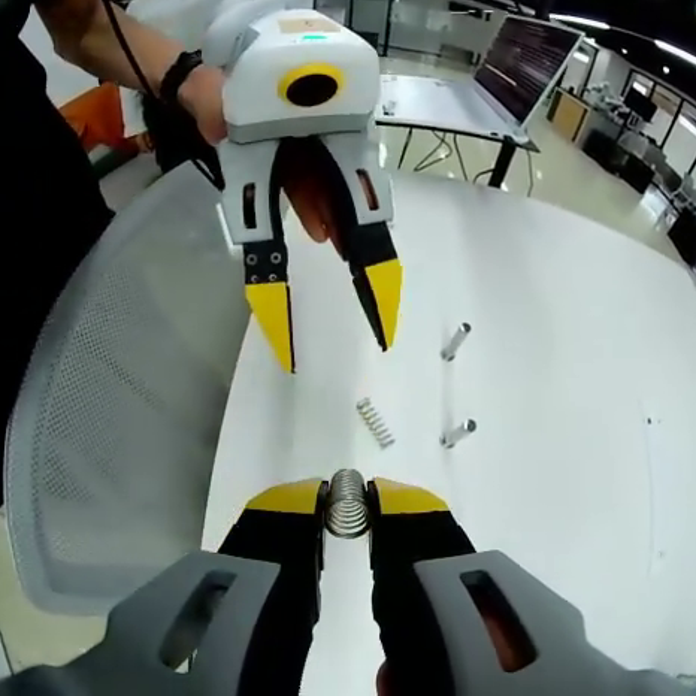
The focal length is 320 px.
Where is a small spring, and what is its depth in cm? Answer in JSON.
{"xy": [374, 420], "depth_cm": 29.6}
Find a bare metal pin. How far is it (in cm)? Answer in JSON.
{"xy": [463, 330], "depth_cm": 28.7}
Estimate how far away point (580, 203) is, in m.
2.013
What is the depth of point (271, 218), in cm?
15.0
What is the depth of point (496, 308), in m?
0.376
